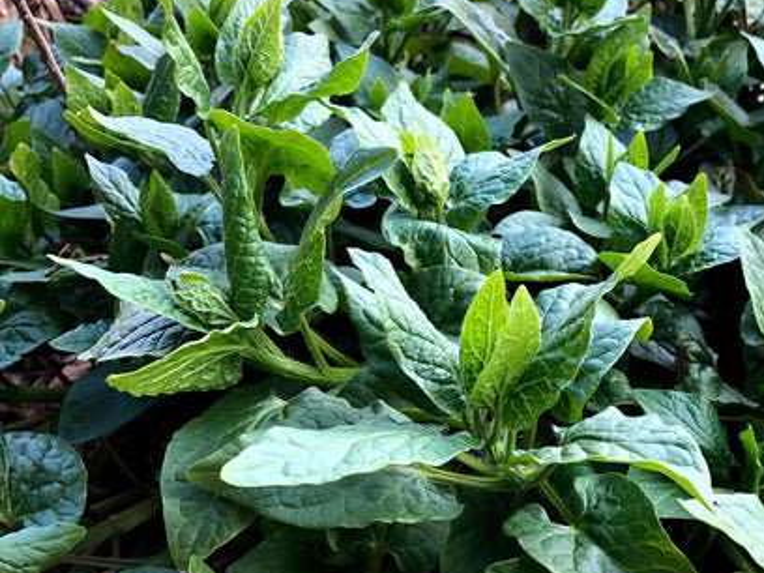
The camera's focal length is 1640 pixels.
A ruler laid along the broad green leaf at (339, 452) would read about 2.9in.
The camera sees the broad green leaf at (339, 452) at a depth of 19.2in.
